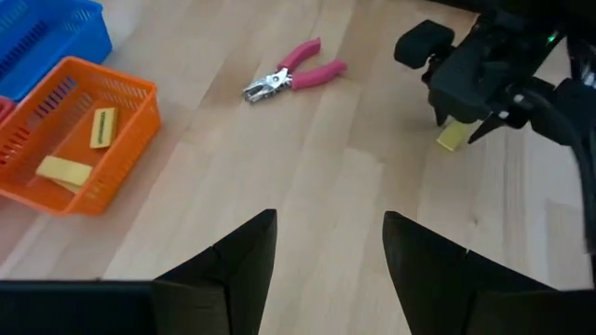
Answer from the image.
In the image, which direction should the small yellow block at 453,135 be nudged to increase its distance from the yellow eraser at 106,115, right or left? Answer: right
If I push the yellow eraser from its right side, will it move away from the centre or toward the centre of the photo? Answer: away from the centre
